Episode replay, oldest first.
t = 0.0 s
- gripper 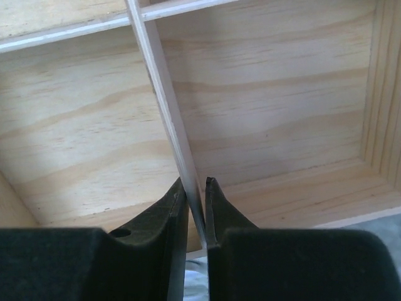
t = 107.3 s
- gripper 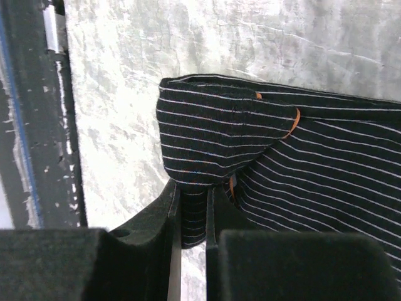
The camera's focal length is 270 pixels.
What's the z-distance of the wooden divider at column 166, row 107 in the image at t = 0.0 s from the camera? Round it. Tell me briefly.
I'd say 11 centimeters.
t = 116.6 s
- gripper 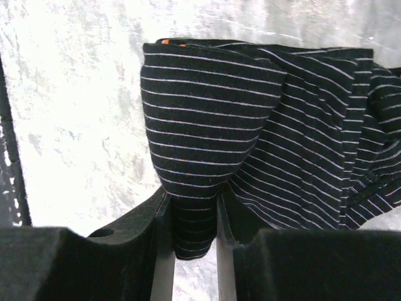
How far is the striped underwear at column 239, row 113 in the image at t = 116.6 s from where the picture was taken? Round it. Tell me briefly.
It's roughly 11 centimeters from the lens.
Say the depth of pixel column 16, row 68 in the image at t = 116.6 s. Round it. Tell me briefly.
Approximately 18 centimeters.
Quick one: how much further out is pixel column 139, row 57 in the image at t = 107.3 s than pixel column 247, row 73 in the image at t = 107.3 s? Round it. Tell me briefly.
Looks like 3 centimeters.
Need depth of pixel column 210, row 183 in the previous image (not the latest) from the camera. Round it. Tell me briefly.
It's roughly 12 centimeters from the lens.
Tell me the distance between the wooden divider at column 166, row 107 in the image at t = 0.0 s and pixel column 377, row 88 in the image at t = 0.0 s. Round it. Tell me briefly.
Roughly 12 centimeters.
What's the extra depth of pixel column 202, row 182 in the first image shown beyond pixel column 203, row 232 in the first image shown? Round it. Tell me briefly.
Depth difference is 4 centimeters.
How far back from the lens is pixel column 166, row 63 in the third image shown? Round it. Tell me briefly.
Roughly 10 centimeters from the viewpoint.
